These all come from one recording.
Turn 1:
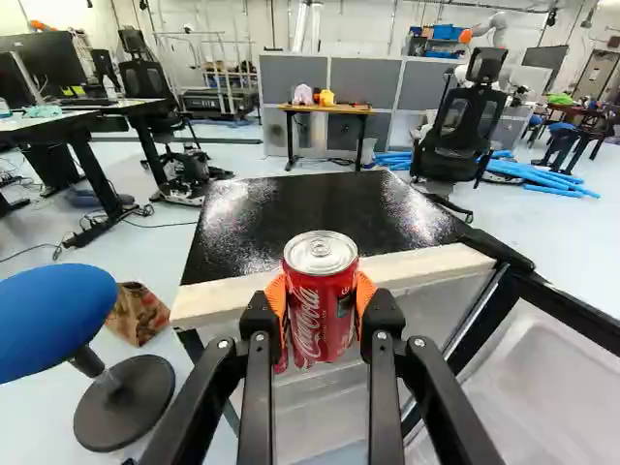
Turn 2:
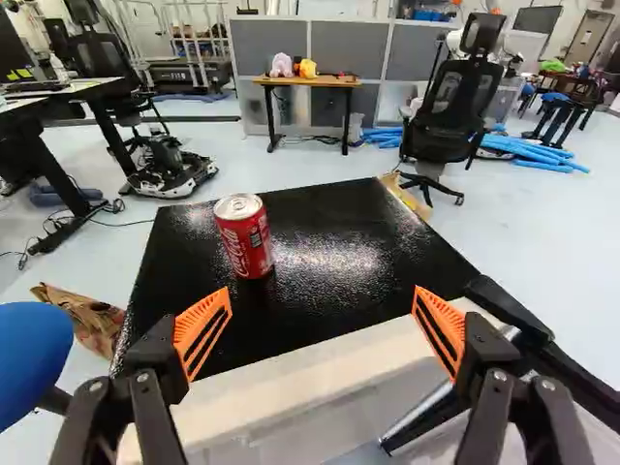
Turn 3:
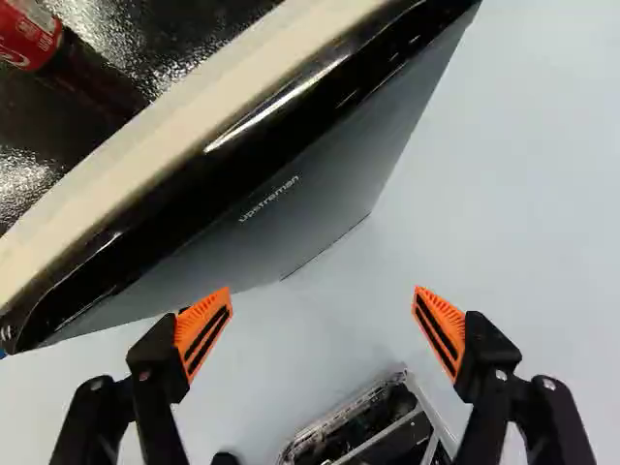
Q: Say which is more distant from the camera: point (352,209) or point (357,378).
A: Point (357,378)
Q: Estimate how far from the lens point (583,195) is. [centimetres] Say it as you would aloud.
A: Eighty-seven centimetres
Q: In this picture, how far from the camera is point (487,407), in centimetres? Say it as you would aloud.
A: Nine centimetres
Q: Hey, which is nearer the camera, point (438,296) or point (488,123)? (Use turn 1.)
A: Point (438,296)
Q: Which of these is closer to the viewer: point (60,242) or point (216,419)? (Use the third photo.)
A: Point (60,242)
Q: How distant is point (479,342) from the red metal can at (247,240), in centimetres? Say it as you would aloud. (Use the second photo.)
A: Twenty-three centimetres
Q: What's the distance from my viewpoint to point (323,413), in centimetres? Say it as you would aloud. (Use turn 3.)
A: Eighty-nine centimetres
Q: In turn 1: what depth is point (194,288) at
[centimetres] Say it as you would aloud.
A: Twenty-eight centimetres
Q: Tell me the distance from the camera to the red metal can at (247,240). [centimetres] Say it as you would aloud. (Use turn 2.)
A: Twenty-seven centimetres
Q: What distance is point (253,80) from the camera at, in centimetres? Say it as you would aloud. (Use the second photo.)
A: Two hundred twenty centimetres
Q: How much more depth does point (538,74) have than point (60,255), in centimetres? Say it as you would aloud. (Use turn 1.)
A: One hundred seven centimetres
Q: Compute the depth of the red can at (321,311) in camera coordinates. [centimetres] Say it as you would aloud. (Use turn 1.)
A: Seventeen centimetres
